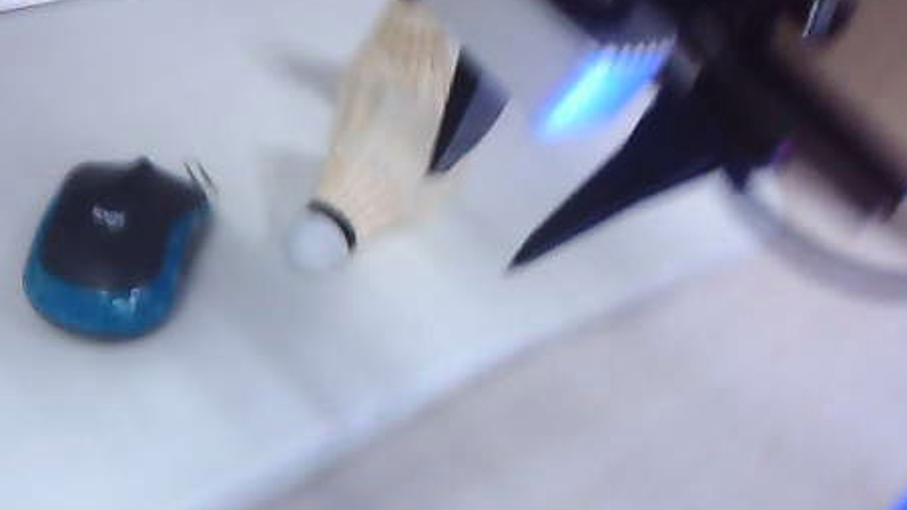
**Would the mouse have to move rightward in the picture to reach its centre?**
Yes.

**If you stood beside the camera facing the same way as the lens, which side is the mouse on, right or left?**
Left.

